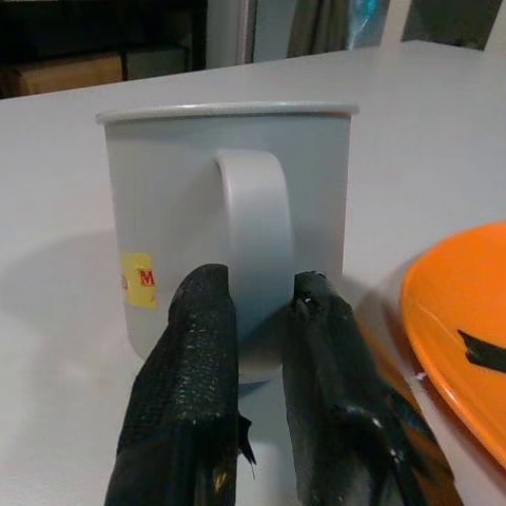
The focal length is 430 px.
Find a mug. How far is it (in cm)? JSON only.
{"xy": [235, 185], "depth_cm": 8.7}
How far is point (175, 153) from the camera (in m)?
0.106
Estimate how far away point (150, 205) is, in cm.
11.6
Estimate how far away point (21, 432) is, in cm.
14.2
